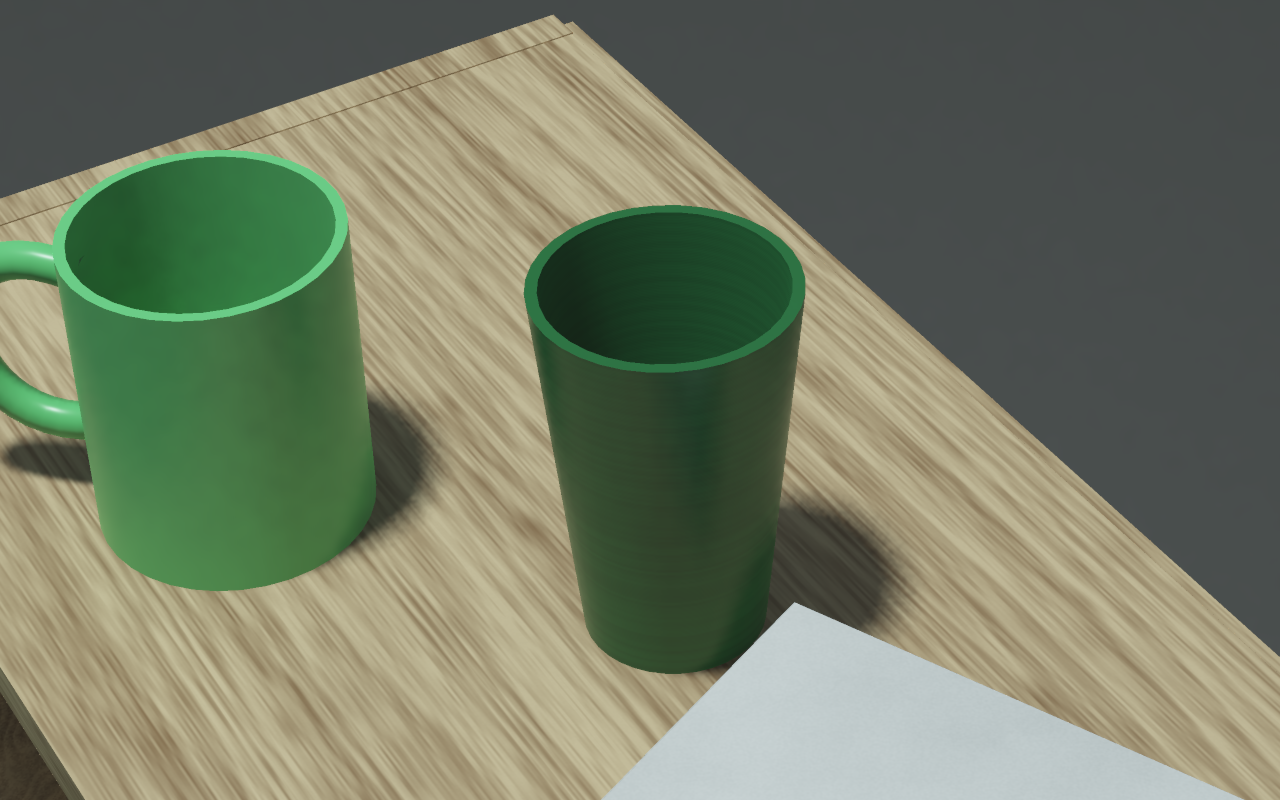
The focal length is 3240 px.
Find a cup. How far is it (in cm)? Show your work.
Location: (669, 432)
Endpoints: (555, 460), (790, 416)
Span in pixels = sqrt((790 - 555)^2 + (460 - 416)^2) = 239 px
Actual span: about 5.6 cm
Distance = focal length * actual span / span in pixels = 3240 * 5.6 / 239 = 75.9 cm
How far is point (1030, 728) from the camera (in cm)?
68.7
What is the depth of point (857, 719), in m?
0.691
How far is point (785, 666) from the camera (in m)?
0.705
